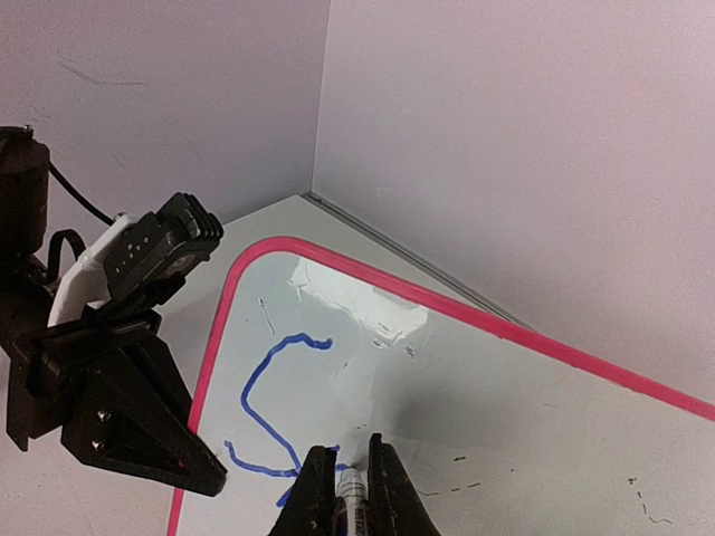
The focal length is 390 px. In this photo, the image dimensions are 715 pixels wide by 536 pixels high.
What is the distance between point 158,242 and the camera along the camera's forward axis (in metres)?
0.139

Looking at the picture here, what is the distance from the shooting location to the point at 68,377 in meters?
0.128

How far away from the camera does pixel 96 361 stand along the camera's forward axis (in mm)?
142

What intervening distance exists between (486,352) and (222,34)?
20.66 inches

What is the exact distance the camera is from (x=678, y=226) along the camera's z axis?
32.7 cm

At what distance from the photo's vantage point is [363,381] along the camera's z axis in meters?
0.138

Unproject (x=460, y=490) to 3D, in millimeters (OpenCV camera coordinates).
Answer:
(43, 85, 127)

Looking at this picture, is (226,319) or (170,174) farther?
(170,174)

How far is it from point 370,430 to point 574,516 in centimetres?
9.6

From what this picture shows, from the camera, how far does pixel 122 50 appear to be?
356 millimetres

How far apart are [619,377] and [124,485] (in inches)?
15.25

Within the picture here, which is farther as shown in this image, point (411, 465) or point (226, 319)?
point (226, 319)

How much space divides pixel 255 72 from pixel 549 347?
21.97 inches

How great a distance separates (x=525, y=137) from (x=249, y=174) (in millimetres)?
435

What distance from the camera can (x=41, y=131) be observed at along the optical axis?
1.082ft

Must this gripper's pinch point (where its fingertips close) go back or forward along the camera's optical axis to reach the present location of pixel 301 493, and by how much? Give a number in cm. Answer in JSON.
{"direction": "back", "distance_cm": 2.6}

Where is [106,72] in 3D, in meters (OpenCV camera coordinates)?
(-0.292, -0.237, 0.357)

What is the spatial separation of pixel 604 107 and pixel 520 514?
1.370 feet

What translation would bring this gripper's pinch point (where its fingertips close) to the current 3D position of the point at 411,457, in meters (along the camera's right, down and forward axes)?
(0.021, 0.020, 0.039)

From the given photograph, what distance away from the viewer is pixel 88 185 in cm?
41.4

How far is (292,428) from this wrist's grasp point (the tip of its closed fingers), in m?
0.059

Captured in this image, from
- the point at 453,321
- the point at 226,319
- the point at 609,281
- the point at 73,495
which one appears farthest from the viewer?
the point at 609,281

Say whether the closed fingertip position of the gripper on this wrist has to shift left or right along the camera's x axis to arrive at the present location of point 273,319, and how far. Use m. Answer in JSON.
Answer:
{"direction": "left", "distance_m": 0.032}

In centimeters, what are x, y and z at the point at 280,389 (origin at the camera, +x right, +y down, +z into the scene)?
(-2.7, 4.8, 14.7)

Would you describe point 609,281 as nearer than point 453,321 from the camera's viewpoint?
No

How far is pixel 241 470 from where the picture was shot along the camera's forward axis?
0.502 ft

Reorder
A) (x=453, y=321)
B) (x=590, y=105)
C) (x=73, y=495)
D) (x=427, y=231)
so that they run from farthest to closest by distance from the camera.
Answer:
(x=427, y=231)
(x=590, y=105)
(x=73, y=495)
(x=453, y=321)
